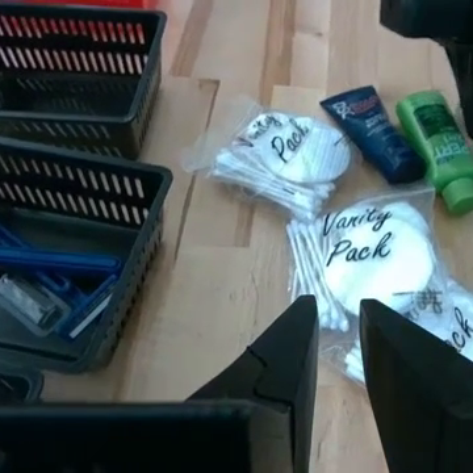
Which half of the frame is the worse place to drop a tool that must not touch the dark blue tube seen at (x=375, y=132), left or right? right
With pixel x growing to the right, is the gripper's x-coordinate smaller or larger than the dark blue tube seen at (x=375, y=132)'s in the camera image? smaller
